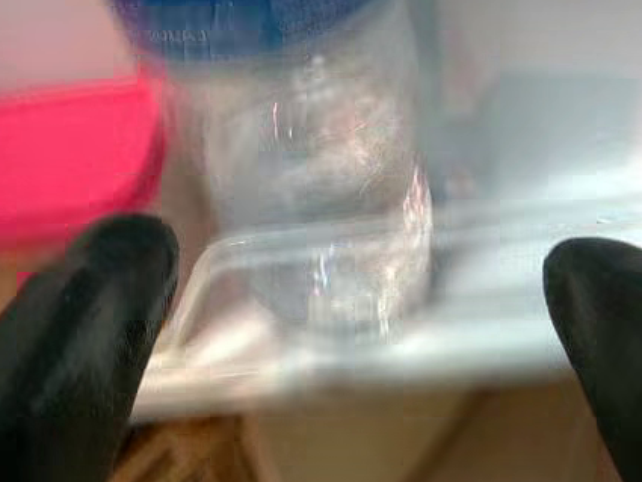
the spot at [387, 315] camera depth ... 19 cm
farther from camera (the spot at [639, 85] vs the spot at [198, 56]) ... the spot at [639, 85]
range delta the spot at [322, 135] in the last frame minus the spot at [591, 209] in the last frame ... -6 cm
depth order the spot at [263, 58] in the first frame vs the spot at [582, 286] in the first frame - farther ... the spot at [263, 58] in the first frame
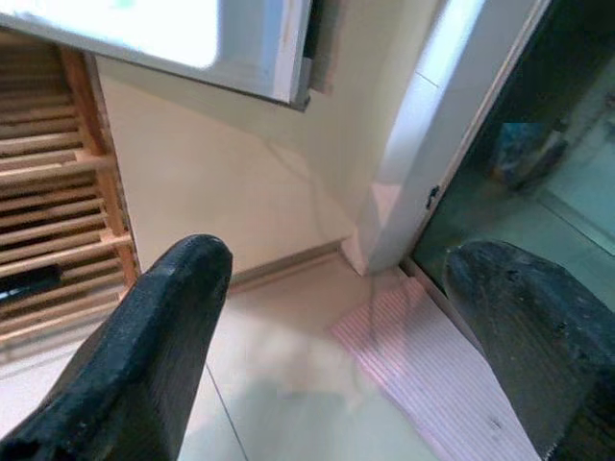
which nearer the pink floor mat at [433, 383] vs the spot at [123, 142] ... the spot at [123, 142]
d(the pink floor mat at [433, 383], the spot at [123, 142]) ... 82 cm
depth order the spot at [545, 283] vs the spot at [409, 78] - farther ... the spot at [409, 78]
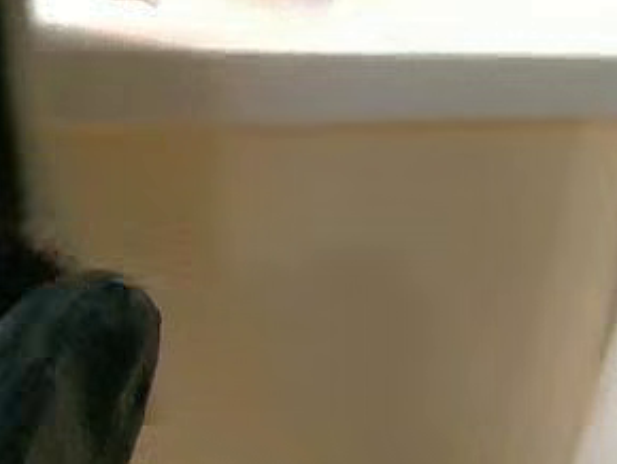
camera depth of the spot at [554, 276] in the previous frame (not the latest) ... 7 cm
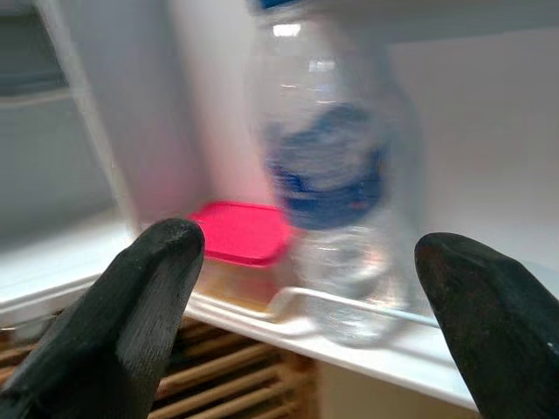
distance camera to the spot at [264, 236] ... 26 cm
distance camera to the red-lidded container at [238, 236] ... 27 cm
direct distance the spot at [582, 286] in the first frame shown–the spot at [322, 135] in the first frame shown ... 7 cm
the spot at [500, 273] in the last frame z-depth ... 7 cm
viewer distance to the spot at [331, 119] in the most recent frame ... 18 cm
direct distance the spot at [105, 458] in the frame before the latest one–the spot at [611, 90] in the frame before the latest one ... 44 cm
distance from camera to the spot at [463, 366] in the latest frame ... 8 cm
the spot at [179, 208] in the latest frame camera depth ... 29 cm
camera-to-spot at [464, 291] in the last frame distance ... 8 cm
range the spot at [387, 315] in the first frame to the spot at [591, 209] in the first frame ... 7 cm
